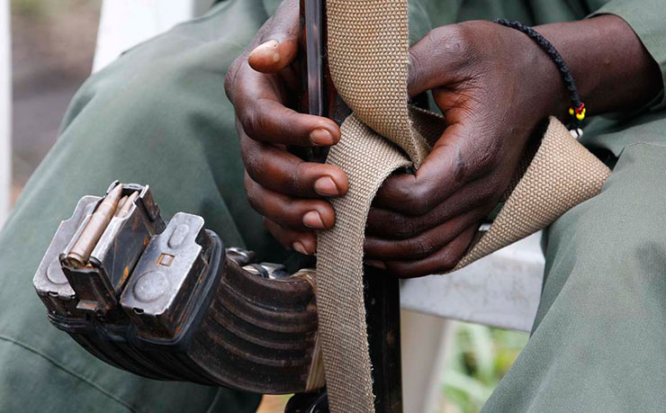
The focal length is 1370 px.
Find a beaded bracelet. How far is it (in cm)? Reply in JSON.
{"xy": [562, 69], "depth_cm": 66.3}
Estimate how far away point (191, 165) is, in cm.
70.3
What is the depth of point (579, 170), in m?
0.636
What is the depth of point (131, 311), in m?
0.544
